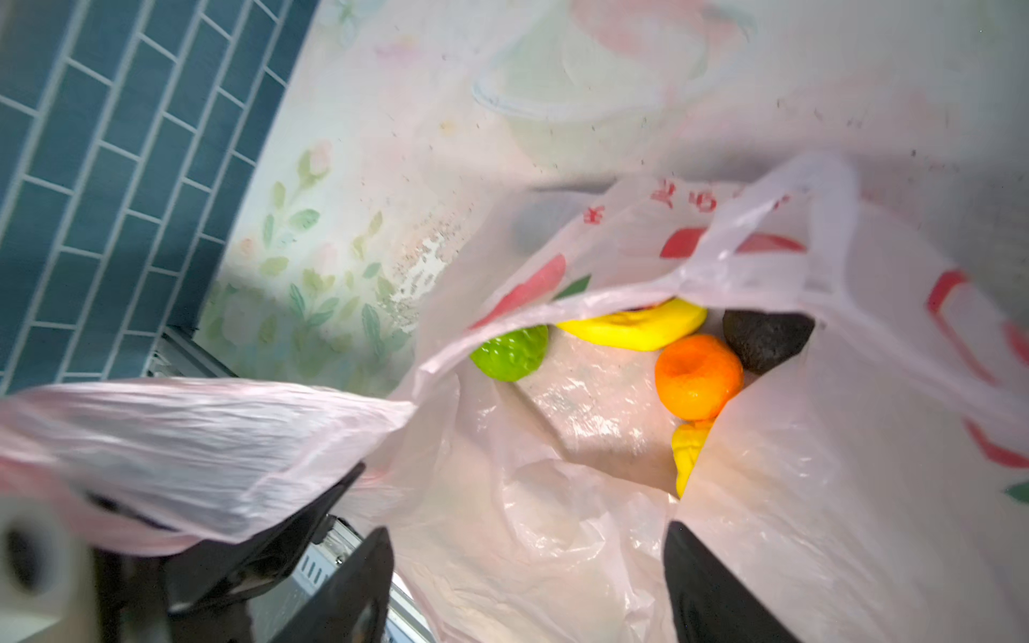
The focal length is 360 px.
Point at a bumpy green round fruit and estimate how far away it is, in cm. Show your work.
Position in the image: (509, 356)
Endpoints: (480, 369), (548, 342)
Apparent size = sqrt((548 - 480)^2 + (369 - 342)^2) = 73 px
Real size: about 6.2 cm
Depth = focal length * real size / apparent size = 360 * 6.2 / 73 = 30.6 cm
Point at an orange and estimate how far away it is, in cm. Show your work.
Position in the image: (698, 371)
Endpoints: (665, 406), (726, 346)
Apparent size = sqrt((726 - 665)^2 + (406 - 346)^2) = 86 px
Real size: about 6.1 cm
Depth = focal length * real size / apparent size = 360 * 6.1 / 86 = 25.5 cm
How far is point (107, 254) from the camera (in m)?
0.467
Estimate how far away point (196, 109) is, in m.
0.489
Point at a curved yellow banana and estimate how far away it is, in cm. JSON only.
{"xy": [648, 329], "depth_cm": 29.5}
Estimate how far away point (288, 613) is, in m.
0.420
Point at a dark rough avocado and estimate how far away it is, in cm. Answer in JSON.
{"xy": [766, 338], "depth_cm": 25.8}
